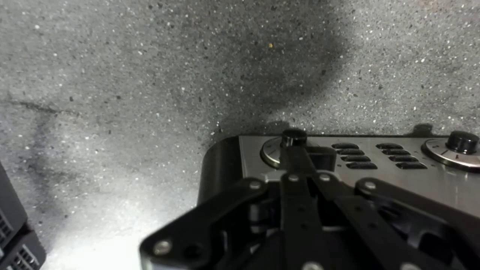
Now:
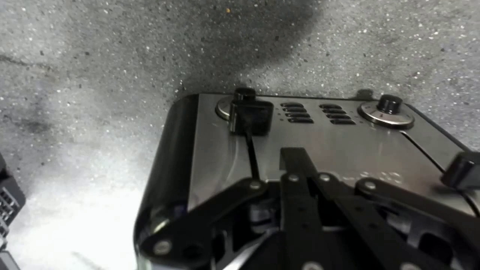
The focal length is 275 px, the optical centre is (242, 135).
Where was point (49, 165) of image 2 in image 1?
[73, 217]
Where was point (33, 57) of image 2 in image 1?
[62, 104]
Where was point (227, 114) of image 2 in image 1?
[276, 161]
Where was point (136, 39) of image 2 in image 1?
[171, 80]
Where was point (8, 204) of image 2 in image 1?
[27, 263]
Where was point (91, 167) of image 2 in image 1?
[117, 219]
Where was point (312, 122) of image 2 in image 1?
[375, 167]
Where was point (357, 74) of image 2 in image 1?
[414, 107]
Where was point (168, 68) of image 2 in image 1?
[204, 109]
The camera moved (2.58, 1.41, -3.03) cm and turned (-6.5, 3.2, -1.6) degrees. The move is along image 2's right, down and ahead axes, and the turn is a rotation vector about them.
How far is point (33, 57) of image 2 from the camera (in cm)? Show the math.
Match in image 1: (62, 104)
Lens distortion: small
Corrected for the turn = (62, 104) rotated by (6.5, -3.2, 1.6) degrees = (36, 64)
Shift in y = 64 - 57 = 7 px, too small to triangulate
Depth: about 25.0 cm
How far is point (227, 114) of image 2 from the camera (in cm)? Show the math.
Match in image 1: (276, 161)
Lens distortion: small
Corrected for the turn = (276, 161) rotated by (6.5, -3.2, 1.6) degrees = (260, 130)
Shift in x = 260 - 227 = 33 px
Pixels from centre = 260 - 242 = 18 px
Depth = (focal length * move right - pixels from centre * move ahead) / shift = (275 * 2.58 - 18 * (-3.03)) / 33 = (709.5 - (-54.54)) / 33 = 764.04 / 33 = 23.2 cm
